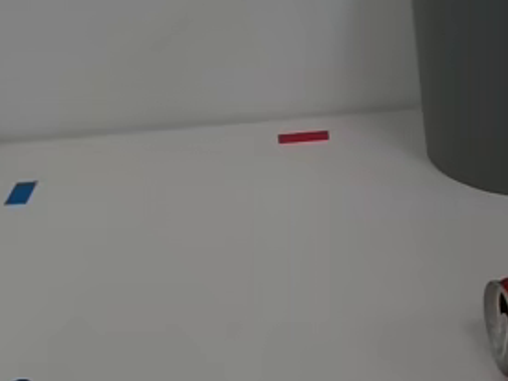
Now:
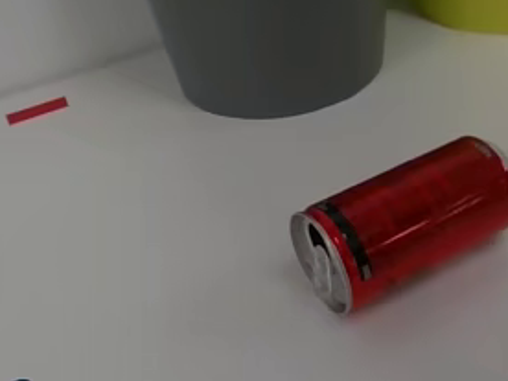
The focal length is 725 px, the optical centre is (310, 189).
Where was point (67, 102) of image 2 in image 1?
[328, 136]
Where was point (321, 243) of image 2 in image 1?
[506, 312]
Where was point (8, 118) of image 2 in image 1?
[278, 138]
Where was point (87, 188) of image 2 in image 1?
[327, 213]
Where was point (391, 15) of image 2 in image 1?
out of view
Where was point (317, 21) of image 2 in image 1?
out of view
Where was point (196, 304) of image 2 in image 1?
[389, 332]
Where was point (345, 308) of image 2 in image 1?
out of view
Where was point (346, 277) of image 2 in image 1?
out of view
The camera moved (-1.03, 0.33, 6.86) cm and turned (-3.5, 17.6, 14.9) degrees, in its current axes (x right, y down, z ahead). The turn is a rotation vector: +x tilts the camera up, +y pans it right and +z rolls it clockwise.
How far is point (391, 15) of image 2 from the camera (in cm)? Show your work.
Match in image 1: out of view, so can't triangulate
Depth ~ 60.1 cm
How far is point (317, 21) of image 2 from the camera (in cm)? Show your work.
Match in image 1: out of view, so can't triangulate
Depth ~ 45.3 cm
